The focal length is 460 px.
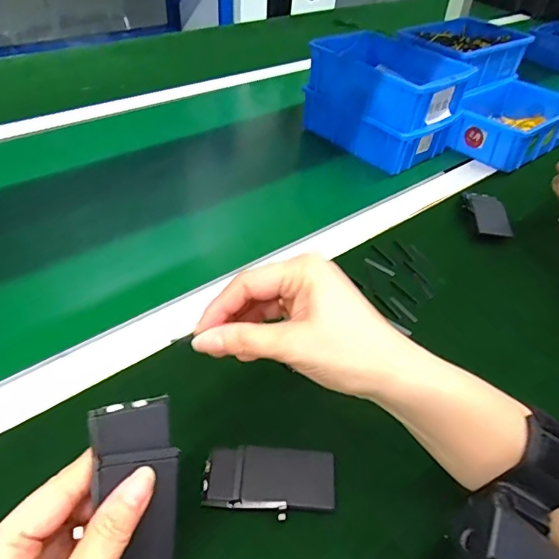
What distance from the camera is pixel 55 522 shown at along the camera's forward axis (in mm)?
203

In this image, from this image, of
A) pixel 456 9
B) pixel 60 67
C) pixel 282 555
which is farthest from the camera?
pixel 456 9

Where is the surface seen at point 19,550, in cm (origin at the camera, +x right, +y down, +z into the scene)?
(-10.7, 11.1, 19.0)

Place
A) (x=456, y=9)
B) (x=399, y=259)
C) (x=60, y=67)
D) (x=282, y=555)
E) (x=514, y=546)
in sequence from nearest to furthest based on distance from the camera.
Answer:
(x=514, y=546)
(x=282, y=555)
(x=399, y=259)
(x=60, y=67)
(x=456, y=9)

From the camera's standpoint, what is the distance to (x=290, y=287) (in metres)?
0.257

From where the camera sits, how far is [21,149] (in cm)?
66.3

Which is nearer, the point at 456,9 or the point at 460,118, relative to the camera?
the point at 460,118

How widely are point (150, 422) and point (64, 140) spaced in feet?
1.945

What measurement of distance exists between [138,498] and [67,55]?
83.6cm

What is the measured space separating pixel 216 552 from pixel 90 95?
2.510 feet

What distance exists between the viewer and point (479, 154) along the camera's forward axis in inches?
27.08

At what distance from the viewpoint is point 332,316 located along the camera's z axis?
24.2cm

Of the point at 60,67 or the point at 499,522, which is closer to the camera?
the point at 499,522

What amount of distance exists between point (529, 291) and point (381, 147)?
0.882 feet

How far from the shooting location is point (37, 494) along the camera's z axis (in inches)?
8.16

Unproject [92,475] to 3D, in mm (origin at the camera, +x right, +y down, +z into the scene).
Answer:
(-88, 93, 218)

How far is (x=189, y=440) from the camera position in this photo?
0.323m

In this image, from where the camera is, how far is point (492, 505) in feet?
0.745

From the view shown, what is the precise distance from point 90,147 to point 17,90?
17.9 cm

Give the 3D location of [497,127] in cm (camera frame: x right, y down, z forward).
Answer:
(30.8, -21.4, 65.1)

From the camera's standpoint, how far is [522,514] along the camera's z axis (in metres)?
0.238

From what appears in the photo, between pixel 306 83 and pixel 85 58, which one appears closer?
pixel 306 83

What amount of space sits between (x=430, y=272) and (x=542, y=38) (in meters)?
1.095
